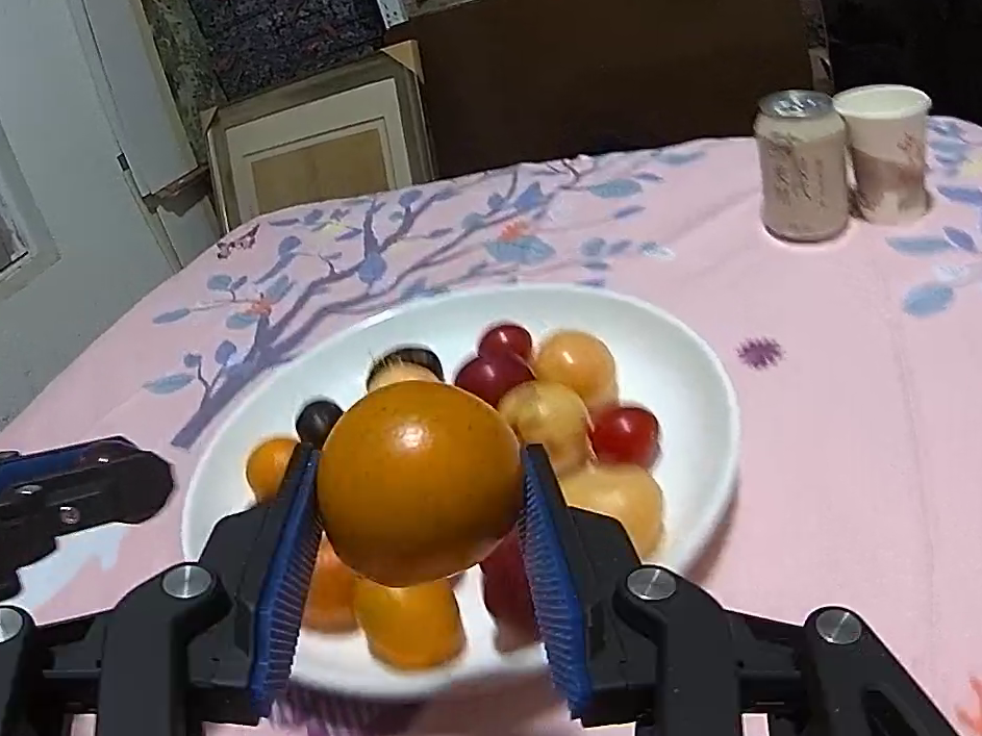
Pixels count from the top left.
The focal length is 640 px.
Prompt: If the can located at (802,133) is towed to the left on screen, is it being pulled toward the orange located at (420,466)?
Response: yes

Prompt: To focus on the orange located at (420,466) instead of the paper cup located at (883,115), should a photographer set the lens nearer or farther?
Response: nearer

Prompt: For a person standing where the camera is and facing the same way, which hand, right or left, is nearer to the paper cup located at (883,115)?
Response: right

Prompt: Which direction, right or left, must x grow across the image so that the dark fruit located at (489,378) gets a larger x than the can located at (802,133)?
Response: left

Prompt: If the orange located at (420,466) started tipping sideways toward the paper cup located at (883,115), which side of the orange located at (420,466), left or right as the camera sees it, would need a brace?
Response: right

